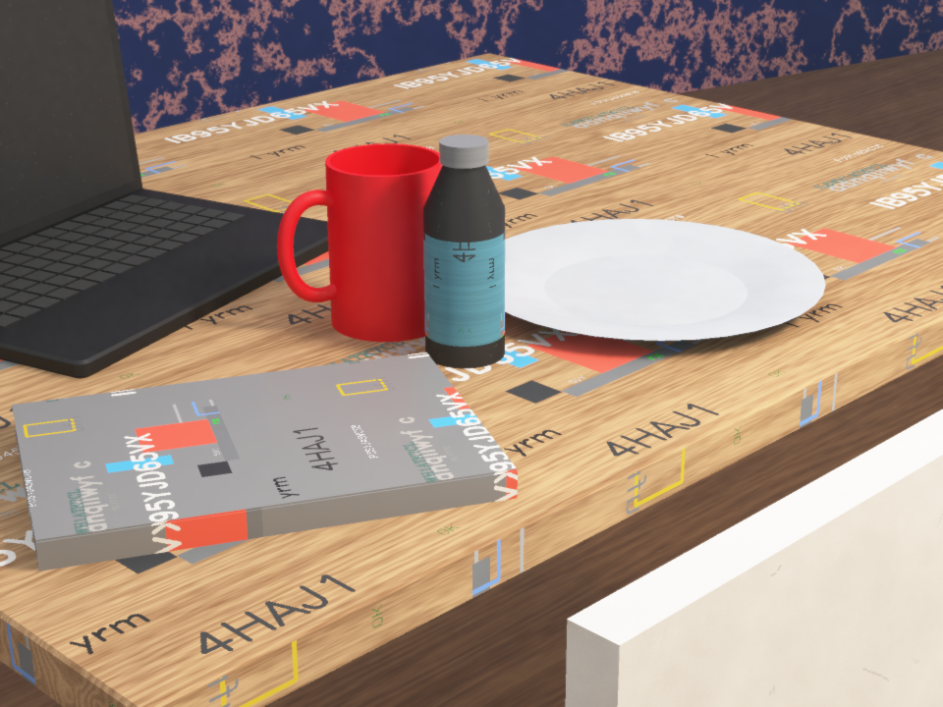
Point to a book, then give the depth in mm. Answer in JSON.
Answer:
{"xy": [250, 459], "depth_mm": 916}

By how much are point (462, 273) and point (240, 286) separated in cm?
20.5

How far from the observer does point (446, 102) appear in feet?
5.533

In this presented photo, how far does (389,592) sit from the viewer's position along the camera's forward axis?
32.41 inches

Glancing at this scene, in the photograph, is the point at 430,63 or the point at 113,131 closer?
the point at 113,131

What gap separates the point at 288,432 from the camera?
947 millimetres

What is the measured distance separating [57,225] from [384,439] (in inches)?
18.45

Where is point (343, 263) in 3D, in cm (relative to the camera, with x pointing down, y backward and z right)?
(-5.8, -110.3, -8.3)

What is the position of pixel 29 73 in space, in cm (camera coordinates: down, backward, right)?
(-20.7, -126.7, -32.6)

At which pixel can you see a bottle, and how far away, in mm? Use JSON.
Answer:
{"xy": [464, 258], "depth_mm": 1043}

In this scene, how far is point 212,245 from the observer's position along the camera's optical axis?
125.4cm

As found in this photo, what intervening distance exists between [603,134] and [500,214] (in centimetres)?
55.4

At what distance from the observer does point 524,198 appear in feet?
4.579

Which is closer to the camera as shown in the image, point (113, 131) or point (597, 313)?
point (597, 313)

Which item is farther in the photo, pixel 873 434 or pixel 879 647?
pixel 873 434

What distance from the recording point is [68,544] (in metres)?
0.840

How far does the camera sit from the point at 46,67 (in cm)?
128.1

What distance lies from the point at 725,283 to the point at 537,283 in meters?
0.131

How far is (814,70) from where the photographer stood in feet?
15.969
